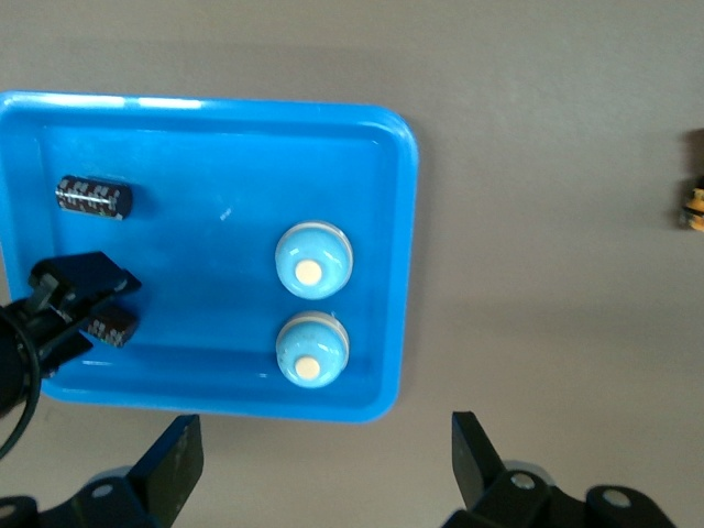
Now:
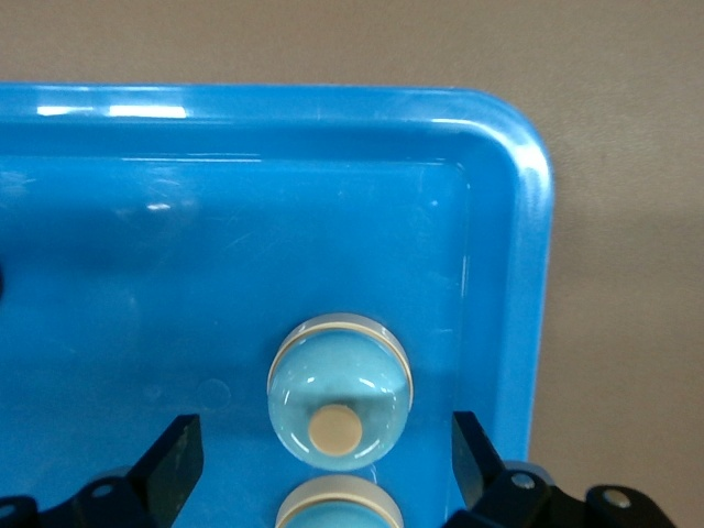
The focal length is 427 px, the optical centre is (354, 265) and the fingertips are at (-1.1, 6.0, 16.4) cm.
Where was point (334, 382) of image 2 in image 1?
[308, 251]
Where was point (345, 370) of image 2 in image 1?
[315, 245]
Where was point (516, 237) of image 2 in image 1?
[399, 180]
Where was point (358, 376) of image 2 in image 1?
[320, 249]
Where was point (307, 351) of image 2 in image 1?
[295, 237]
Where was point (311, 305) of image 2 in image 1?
[299, 215]
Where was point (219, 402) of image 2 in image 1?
[248, 267]
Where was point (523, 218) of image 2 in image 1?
[403, 170]
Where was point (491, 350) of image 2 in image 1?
[389, 240]
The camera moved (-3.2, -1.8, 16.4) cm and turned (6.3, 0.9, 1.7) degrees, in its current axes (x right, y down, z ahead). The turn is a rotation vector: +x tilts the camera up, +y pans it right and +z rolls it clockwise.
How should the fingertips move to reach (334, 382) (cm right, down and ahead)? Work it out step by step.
In image 1: (308, 251)
Lens distortion: small
With the camera's turn undone = (308, 251) rotated by (-6.3, -0.9, -1.7) degrees = (301, 300)
Disparity in y = 300 - 382 = -82 px
Pixels from centre = 300 - 265 = 35 px
Depth = (focal length · move down - pixels from centre · move ahead) / disparity = (427 · (-1.8) - 35 · 16.4) / (-82) = (-768.6 - 574) / (-82) = -1342.6 / (-82) = 16.4 cm
Right of the camera = (x - centre x) · depth / focal length = (334 - 354) · 16.4 / 427 = -0.8 cm
Down from the camera = (y - centre y) · depth / focal length = (382 - 265) · 16.4 / 427 = 4.5 cm
From the fingertips = (right, down, depth) - fingertips = (-0.8, 4.5, 16.4) - (-1.1, 6.0, 16.4) = (0.3, -1.5, 0.0) cm
Is that point where the fingertips would close? maybe
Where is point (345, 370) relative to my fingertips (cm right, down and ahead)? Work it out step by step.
In image 1: (315, 245)
Lens distortion: small
With the camera's turn undone = (315, 245) rotated by (-6.3, -0.9, -1.7) degrees = (308, 293)
Disparity in y = 293 - 370 = -77 px
Pixels from centre = 293 - 265 = 28 px
Depth = (focal length · move down - pixels from centre · move ahead) / disparity = (427 · (-1.8) - 28 · 16.4) / (-77) = (-768.6 - 459.2) / (-77) = -1227.8 / (-77) = 15.9 cm
Right of the camera = (x - centre x) · depth / focal length = (345 - 354) · 15.9 / 427 = -0.3 cm
Down from the camera = (y - centre y) · depth / focal length = (370 - 265) · 15.9 / 427 = 3.9 cm
From the fingertips = (right, down, depth) - fingertips = (-0.3, 3.9, 15.9) - (-1.1, 6.0, 16.4) = (0.8, -2.1, -0.5) cm
Is that point where the fingertips would close? no
